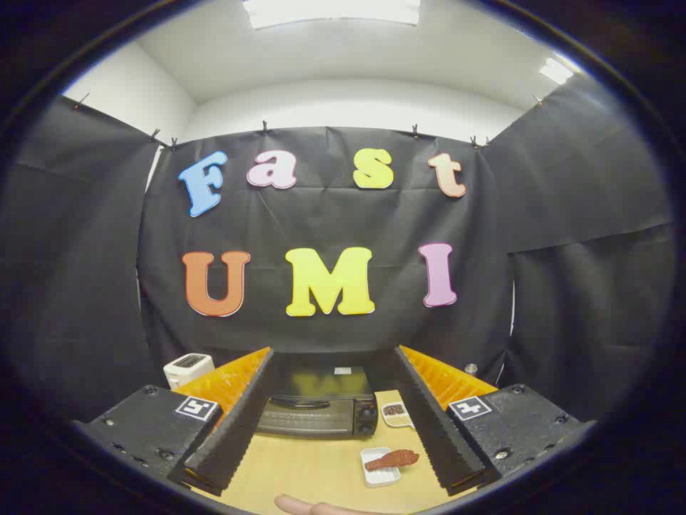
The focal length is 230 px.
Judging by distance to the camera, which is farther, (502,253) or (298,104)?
(298,104)

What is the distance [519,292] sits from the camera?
2.766ft

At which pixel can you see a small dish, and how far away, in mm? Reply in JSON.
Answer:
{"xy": [395, 413], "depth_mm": 555}

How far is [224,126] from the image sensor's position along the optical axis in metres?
1.24

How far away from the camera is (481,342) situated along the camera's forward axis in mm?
861

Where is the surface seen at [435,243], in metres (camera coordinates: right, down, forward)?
(0.403, -0.071, 0.945)

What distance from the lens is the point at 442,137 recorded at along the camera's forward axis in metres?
1.07

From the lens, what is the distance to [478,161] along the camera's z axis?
1010 millimetres

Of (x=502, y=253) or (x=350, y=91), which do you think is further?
(x=350, y=91)

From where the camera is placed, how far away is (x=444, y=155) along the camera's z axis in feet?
3.38

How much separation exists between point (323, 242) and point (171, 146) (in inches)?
46.56

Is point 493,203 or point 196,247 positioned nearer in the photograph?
point 196,247

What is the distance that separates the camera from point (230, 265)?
2.860 ft

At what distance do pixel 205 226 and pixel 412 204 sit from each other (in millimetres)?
940

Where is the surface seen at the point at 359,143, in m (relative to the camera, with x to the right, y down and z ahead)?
(0.085, -0.665, 1.033)

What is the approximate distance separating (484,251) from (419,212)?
0.38m

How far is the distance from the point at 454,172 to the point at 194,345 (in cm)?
156.6

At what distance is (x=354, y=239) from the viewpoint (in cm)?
95.2
